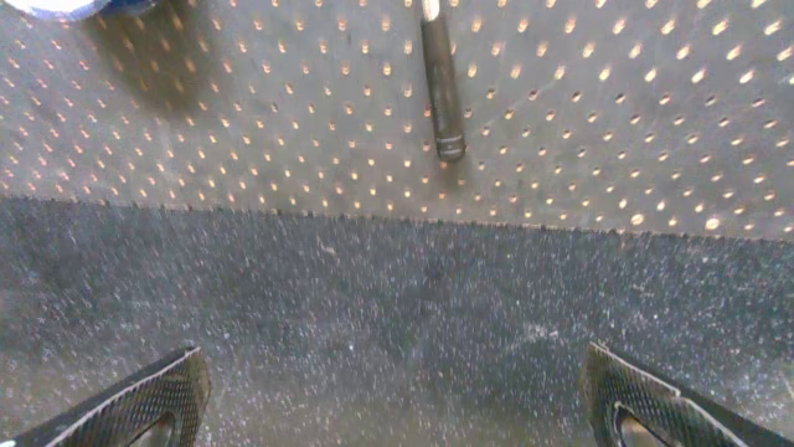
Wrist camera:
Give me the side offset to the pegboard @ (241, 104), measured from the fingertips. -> That's 4.3 inches left.
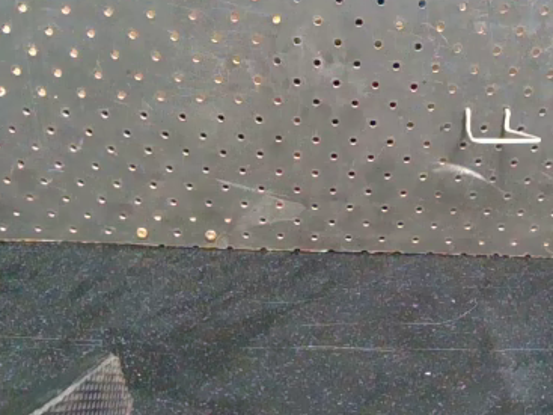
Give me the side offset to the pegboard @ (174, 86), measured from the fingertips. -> That's 5.3 inches left.
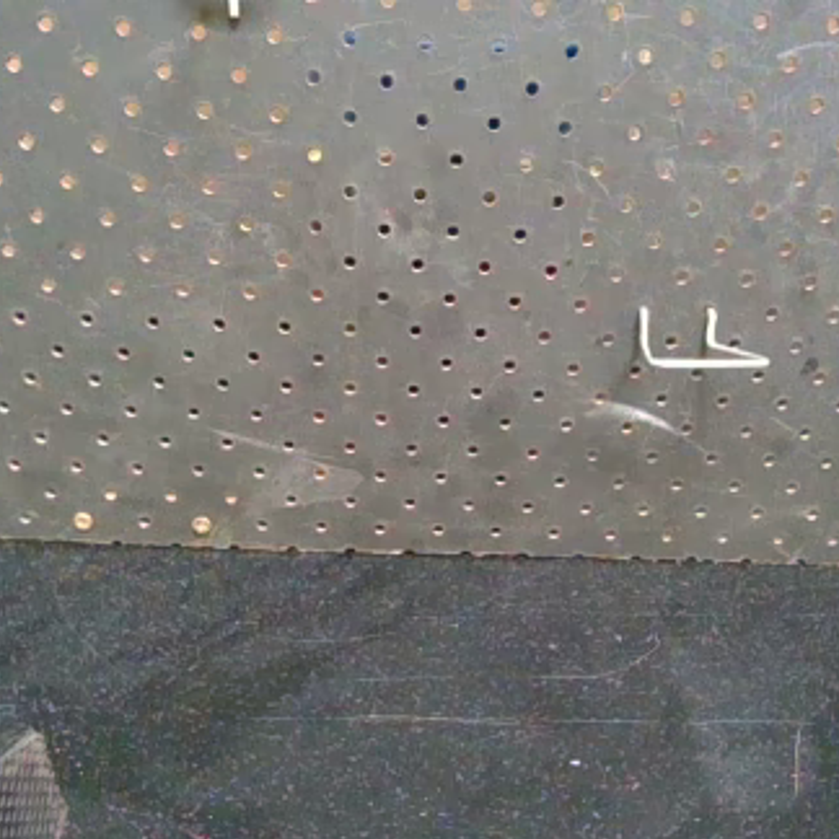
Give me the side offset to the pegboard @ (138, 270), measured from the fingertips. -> That's 5.3 inches left.
